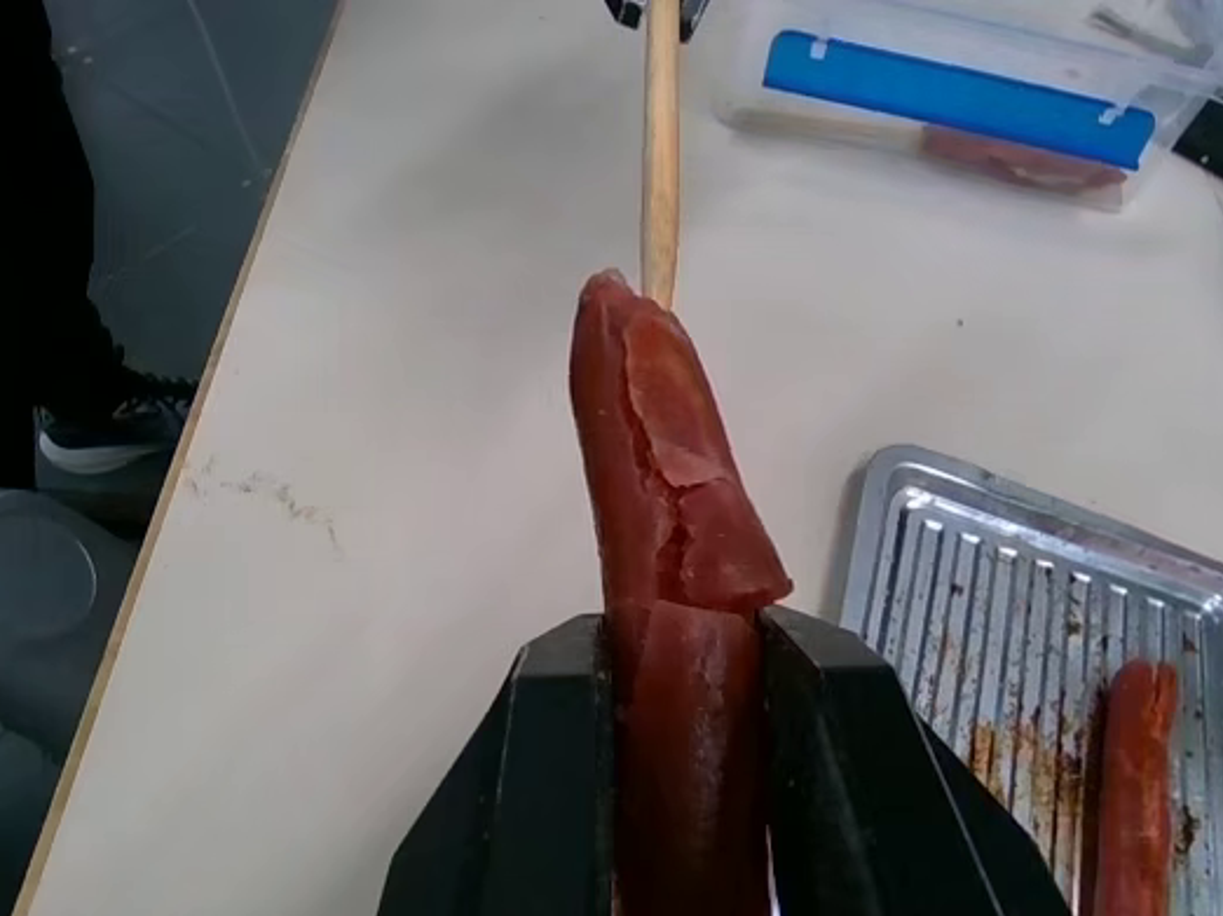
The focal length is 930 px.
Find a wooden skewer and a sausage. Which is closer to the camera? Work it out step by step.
Wooden skewer: pixel (668, 188), depth: about 13.3 cm
Sausage: pixel (1132, 884), depth: about 23.4 cm
Depths: 13.3 < 23.4
Closer to the camera: wooden skewer
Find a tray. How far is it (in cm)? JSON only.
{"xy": [1003, 596], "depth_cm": 28.6}
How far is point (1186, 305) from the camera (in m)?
0.378
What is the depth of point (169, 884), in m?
0.217
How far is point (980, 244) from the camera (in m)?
0.378
